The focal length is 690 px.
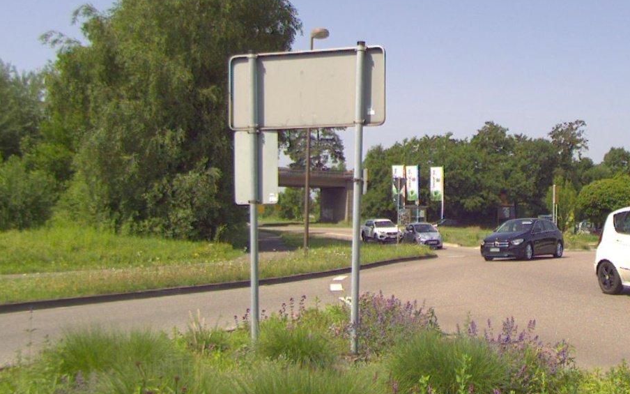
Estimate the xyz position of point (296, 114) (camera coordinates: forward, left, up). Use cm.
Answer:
(721, 17, 82)

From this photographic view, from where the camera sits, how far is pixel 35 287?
43.6ft

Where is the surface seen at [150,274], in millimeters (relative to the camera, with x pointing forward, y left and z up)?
(14717, 3260, -1520)

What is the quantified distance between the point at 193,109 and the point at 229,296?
21798 millimetres

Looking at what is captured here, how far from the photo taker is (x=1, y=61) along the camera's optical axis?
7180 cm

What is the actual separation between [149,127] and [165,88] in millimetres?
2649

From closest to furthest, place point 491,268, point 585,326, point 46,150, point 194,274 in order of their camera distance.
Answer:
point 585,326 → point 194,274 → point 491,268 → point 46,150

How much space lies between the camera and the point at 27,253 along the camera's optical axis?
22349mm

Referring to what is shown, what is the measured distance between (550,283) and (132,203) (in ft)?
75.5

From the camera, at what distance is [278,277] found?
54.6 ft

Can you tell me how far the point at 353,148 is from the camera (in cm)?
684

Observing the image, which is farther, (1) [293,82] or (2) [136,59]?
(2) [136,59]

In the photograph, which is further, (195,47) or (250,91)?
(195,47)

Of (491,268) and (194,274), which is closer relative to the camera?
(194,274)

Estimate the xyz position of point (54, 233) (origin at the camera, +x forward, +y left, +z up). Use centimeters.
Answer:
(2531, 875, -122)

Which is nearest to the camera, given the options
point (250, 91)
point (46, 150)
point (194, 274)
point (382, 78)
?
point (382, 78)

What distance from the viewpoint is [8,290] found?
1269cm

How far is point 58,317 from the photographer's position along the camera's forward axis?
1032 cm

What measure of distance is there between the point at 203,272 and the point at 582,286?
7.95 metres

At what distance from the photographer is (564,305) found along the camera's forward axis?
10.1m

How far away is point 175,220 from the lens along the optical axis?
3143 cm

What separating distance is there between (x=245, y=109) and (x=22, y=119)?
69243 mm

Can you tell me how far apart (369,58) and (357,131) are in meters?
0.73
